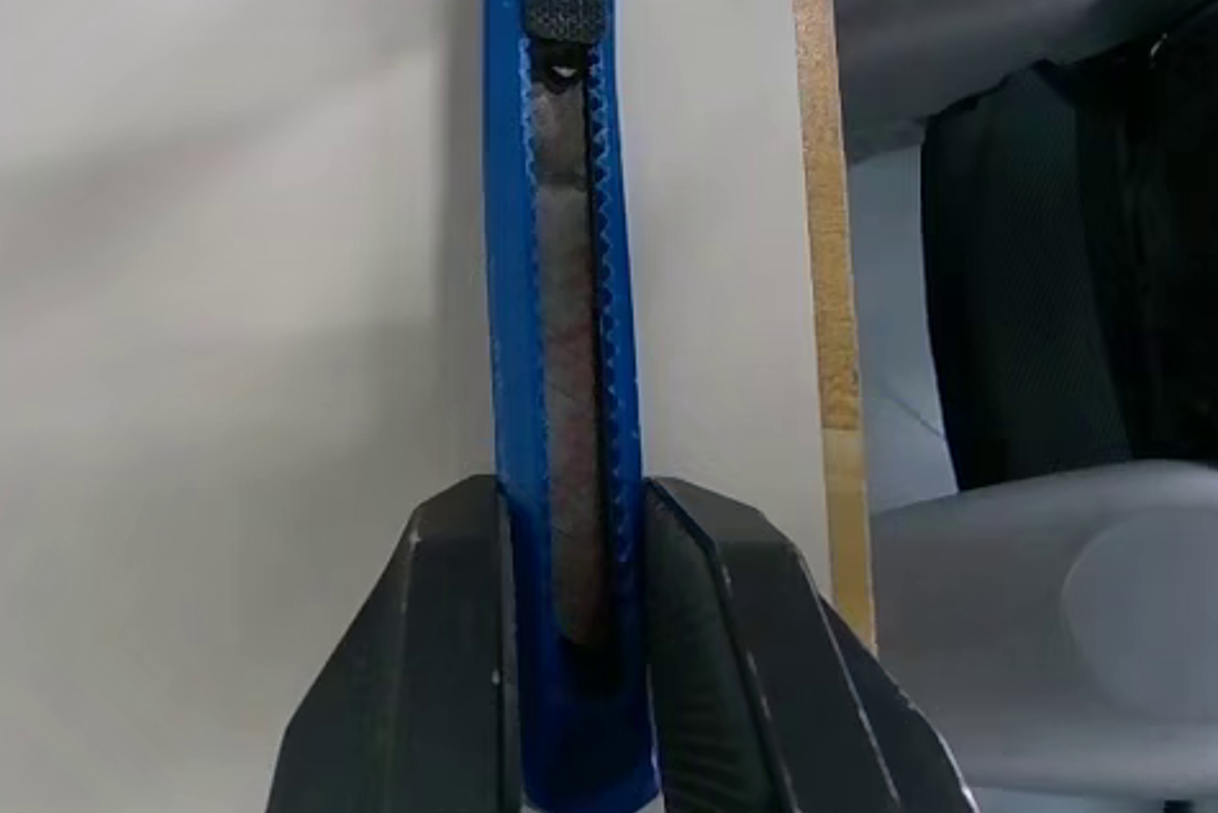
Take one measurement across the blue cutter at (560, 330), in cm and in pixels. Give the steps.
Actual span ≈ 1.5 cm
Opposite edges: (491, 334), (632, 327)
Apparent span = √((632 − 491)² + (334 − 327)²) = 141 px
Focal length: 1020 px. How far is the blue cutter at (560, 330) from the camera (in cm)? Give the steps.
Depth = focal length × actual span / apparent span = 1020 × 1.5 / 141 = 10.9 cm
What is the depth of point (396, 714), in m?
0.06
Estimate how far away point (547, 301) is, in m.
0.10
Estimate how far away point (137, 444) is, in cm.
10.9
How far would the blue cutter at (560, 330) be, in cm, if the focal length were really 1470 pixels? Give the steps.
Depth = focal length × actual span / apparent span = 1470 × 1.5 / 141 = 15.6 cm
